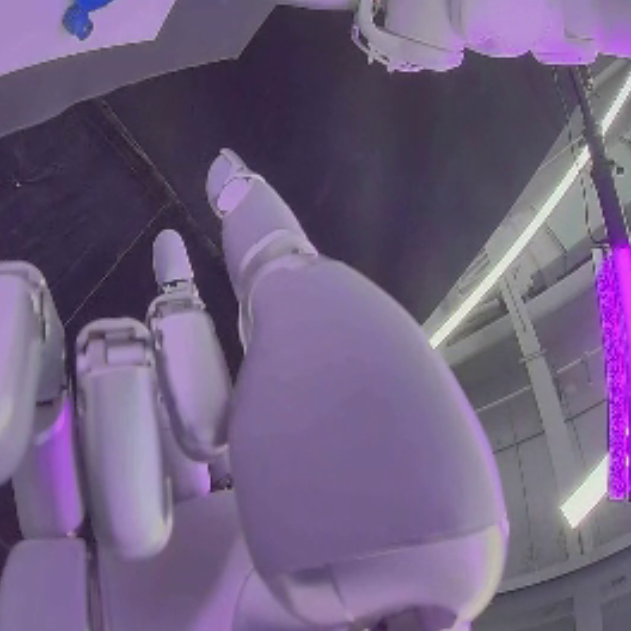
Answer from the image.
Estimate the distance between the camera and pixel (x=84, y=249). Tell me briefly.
About 28.1 in.
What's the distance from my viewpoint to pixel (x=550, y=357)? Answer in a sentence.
That's 101.3 in.
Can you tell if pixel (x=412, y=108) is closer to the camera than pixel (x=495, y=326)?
yes
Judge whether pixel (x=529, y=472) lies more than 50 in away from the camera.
yes
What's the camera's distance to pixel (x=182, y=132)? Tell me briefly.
Estimated at 36.3 in.
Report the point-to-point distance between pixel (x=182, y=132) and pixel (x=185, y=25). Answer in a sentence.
My estimate is 24.1 in.
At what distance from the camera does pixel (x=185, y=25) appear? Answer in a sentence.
I'd say 14.8 in.
